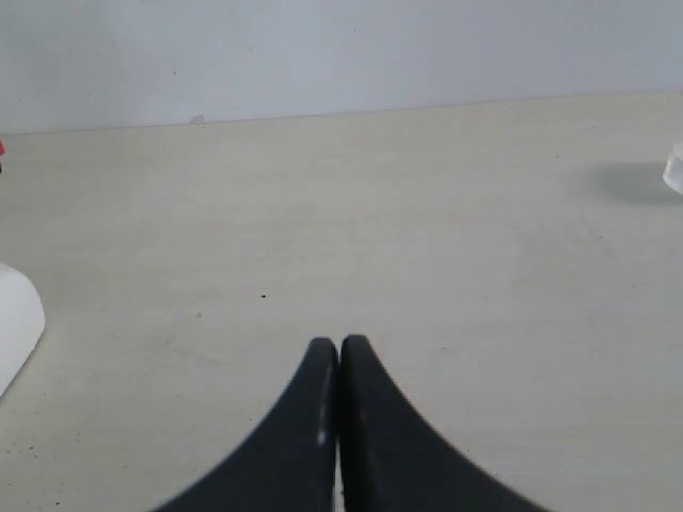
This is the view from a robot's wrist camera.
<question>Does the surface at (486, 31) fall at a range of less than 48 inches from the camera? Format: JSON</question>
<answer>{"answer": true}</answer>
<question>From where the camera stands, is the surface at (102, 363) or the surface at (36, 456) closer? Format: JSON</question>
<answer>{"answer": "surface at (36, 456)"}</answer>
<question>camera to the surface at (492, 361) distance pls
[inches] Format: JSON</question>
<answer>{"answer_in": 13.0}</answer>
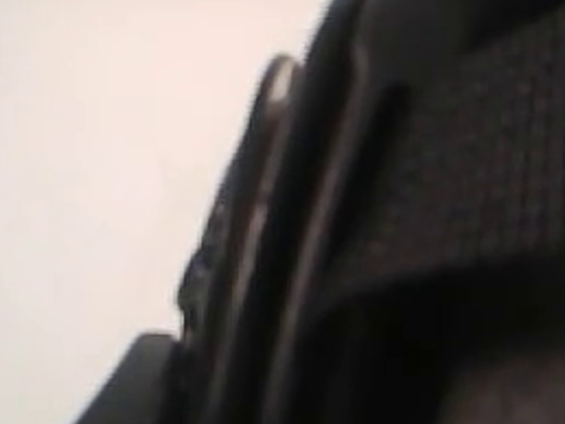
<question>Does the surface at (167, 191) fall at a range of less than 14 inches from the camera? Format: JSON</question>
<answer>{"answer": false}</answer>
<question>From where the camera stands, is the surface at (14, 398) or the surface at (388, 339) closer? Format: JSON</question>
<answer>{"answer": "surface at (388, 339)"}</answer>
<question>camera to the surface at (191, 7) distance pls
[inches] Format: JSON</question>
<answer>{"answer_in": 35.9}</answer>
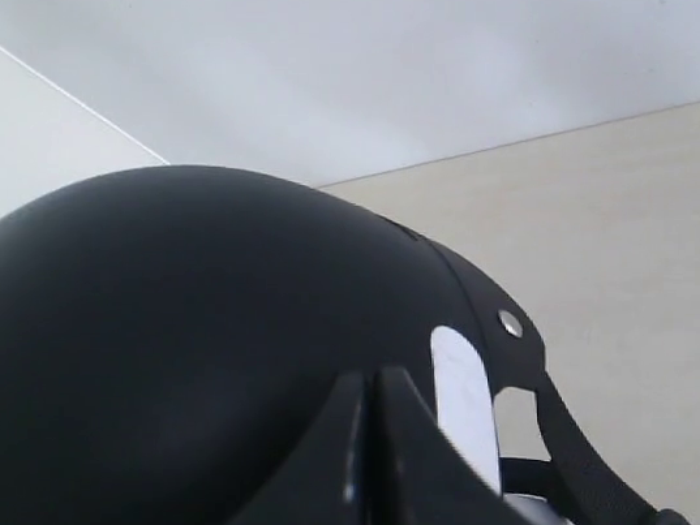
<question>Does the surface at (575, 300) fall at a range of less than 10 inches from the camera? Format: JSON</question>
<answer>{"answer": false}</answer>
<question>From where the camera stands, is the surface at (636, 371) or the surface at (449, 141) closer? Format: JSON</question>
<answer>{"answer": "surface at (636, 371)"}</answer>
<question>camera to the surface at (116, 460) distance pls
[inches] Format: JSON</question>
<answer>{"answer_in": 3.7}</answer>
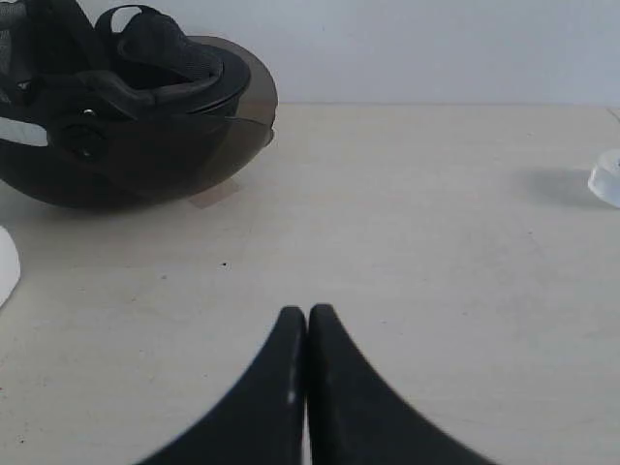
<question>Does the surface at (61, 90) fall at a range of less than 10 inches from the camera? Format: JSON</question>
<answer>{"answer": false}</answer>
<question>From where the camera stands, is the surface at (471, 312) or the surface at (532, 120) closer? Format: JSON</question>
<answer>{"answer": "surface at (471, 312)"}</answer>
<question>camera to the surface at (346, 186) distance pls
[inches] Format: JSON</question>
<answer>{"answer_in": 19.5}</answer>
